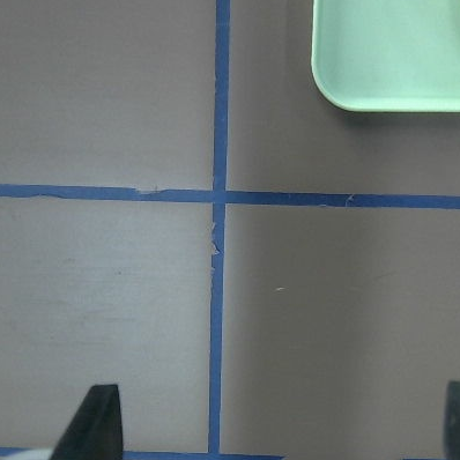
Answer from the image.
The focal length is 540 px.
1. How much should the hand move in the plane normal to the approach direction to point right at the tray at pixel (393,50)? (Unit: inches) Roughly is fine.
3in to the right, then 6in up
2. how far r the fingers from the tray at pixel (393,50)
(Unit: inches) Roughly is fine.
approx. 12in
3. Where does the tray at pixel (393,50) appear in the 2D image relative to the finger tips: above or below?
above
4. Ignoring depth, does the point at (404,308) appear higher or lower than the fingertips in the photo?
higher
